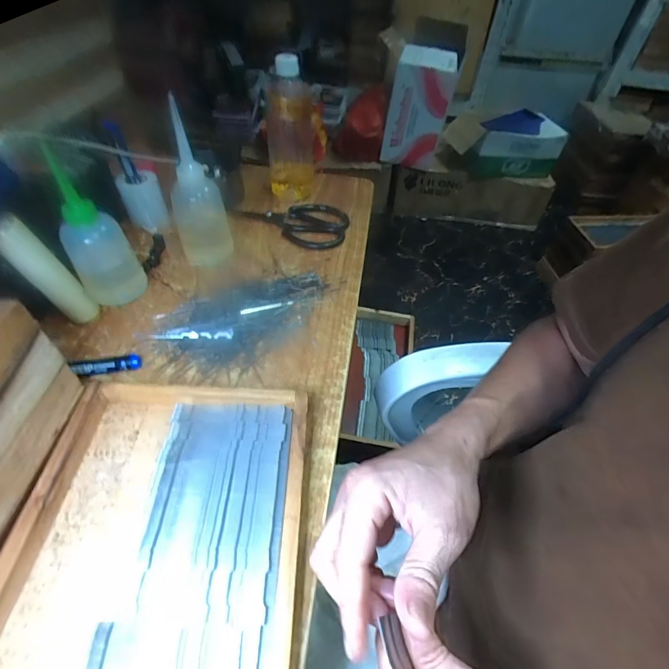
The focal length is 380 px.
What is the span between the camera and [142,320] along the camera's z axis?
0.429m

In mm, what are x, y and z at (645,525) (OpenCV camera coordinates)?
(162, 100, 196)

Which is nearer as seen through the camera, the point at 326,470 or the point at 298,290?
the point at 326,470

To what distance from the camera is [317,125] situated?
71.71 inches

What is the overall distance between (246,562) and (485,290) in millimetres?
1553

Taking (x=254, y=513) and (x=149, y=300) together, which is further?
(x=149, y=300)

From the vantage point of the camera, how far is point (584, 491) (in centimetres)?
24.2

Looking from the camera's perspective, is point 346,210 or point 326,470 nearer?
point 326,470

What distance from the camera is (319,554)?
9.39 inches

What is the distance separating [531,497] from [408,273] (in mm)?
1450

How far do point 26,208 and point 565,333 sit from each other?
52.3 cm

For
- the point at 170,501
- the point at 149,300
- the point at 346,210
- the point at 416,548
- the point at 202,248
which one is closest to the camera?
the point at 416,548

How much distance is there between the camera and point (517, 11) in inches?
67.42

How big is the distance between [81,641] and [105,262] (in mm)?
338

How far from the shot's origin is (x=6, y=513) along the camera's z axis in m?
0.261

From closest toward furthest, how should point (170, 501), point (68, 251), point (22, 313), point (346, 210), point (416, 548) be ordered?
point (416, 548) → point (22, 313) → point (170, 501) → point (68, 251) → point (346, 210)

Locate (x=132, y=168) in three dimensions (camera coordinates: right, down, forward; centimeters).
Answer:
(-26.9, -22.0, 49.9)

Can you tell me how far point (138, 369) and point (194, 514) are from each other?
164mm

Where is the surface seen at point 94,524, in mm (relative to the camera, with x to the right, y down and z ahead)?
(-183, 145, 286)

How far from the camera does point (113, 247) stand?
0.416m

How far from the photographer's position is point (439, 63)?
1.526 metres

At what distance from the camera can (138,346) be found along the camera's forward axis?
400 mm

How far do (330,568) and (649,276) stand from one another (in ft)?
0.920
